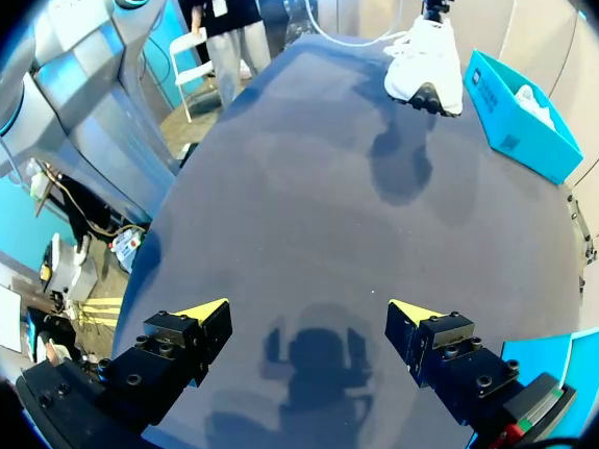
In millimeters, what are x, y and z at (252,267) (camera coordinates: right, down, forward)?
(-65, 59, 297)

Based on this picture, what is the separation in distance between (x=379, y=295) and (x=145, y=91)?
254.6 cm

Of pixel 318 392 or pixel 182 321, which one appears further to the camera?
pixel 318 392

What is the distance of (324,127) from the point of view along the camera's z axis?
0.395 m

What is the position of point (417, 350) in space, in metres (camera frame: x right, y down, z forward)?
(0.046, 0.051, 0.068)

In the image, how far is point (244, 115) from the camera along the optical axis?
0.448 metres

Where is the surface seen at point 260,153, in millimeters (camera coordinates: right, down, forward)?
(-72, -130, 385)

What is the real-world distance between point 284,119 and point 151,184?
507 millimetres

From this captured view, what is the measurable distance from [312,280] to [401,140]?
1.002ft

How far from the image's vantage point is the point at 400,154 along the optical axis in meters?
0.347

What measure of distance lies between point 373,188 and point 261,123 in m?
0.270

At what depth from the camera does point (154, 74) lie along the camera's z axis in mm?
1499

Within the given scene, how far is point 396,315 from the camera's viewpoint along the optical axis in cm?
9.2

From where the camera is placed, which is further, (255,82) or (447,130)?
(255,82)

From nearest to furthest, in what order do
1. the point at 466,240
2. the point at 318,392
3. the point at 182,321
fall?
1. the point at 182,321
2. the point at 318,392
3. the point at 466,240

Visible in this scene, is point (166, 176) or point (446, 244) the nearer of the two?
point (446, 244)

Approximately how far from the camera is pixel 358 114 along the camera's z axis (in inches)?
15.93

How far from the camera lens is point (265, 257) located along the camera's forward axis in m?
0.300

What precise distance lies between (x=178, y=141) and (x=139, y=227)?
3.763 ft

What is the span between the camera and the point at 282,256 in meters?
0.298

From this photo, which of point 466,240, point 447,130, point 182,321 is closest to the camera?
point 182,321

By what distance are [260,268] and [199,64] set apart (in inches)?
113.19

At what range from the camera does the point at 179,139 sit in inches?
65.46
